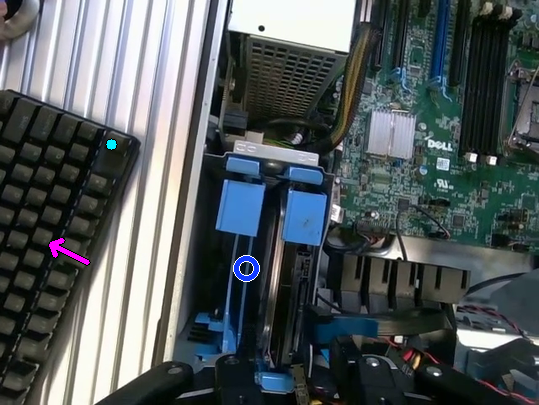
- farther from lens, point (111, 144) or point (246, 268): point (111, 144)
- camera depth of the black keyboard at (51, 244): 27.8 cm
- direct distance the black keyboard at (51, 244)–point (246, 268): 18.8 cm
